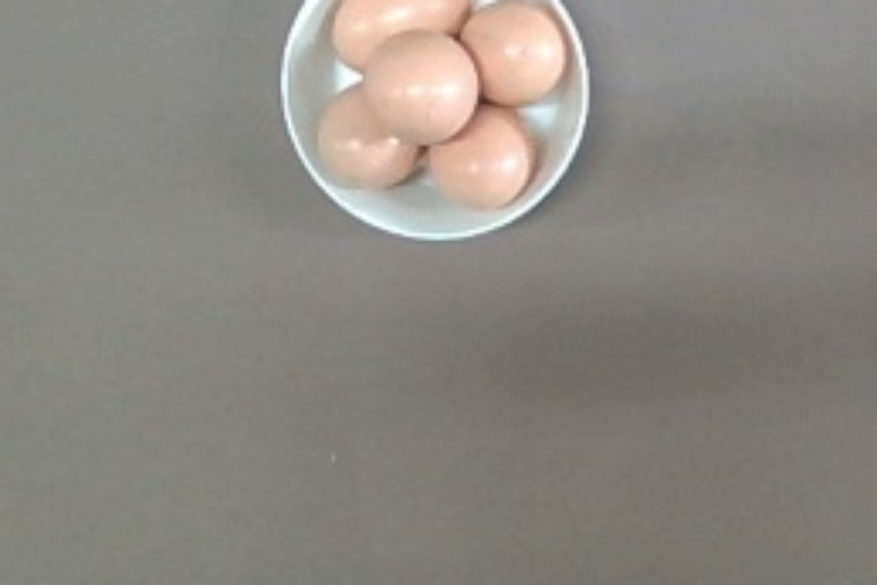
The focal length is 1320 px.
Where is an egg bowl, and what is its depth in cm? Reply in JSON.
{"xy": [313, 76], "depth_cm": 52.8}
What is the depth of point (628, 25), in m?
0.550
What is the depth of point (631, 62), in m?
0.554
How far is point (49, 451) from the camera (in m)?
0.591
